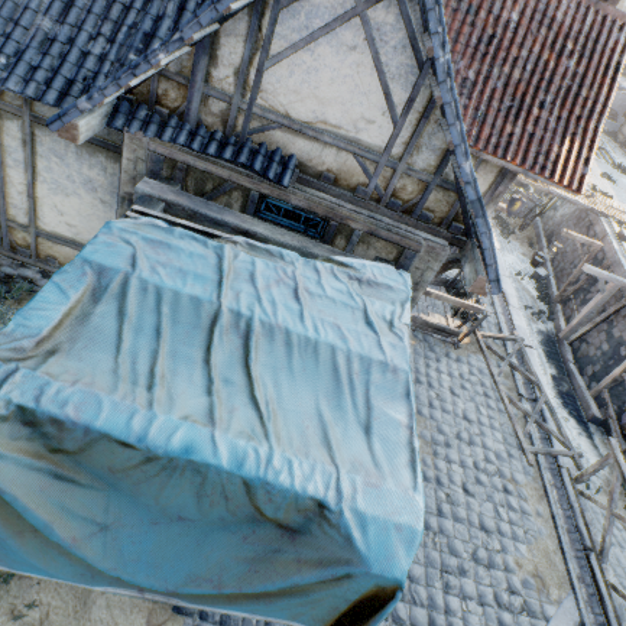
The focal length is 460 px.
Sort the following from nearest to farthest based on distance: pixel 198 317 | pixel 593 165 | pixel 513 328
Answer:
pixel 198 317 < pixel 513 328 < pixel 593 165

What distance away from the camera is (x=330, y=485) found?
3175 millimetres

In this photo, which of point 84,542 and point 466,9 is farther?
point 466,9

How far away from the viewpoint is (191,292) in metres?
4.02

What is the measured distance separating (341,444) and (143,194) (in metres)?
3.39

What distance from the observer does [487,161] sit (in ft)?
32.2

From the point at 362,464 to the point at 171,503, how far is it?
1.35 m

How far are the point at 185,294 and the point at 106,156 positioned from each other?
10.1ft

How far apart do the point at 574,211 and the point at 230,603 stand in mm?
24929

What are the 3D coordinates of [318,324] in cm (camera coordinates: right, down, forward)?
(5, 10, 428)

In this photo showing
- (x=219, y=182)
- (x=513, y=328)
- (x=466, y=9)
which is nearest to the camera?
(x=219, y=182)

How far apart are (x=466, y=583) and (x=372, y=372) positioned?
13.6ft

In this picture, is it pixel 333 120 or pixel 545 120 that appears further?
pixel 545 120

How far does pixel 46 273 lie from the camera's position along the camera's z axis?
23.6 ft

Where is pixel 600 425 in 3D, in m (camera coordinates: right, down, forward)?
(8.68, 3.38, 14.17)

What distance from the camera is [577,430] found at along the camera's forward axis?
1357 centimetres

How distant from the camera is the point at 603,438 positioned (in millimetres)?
13697

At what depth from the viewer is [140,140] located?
519 centimetres

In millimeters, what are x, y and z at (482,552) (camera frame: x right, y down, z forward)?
(2418, 3420, 6799)

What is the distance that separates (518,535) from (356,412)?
5054 millimetres

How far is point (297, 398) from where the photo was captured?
12.4 ft

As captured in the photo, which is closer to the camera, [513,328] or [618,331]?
[513,328]

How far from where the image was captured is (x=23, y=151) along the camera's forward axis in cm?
598
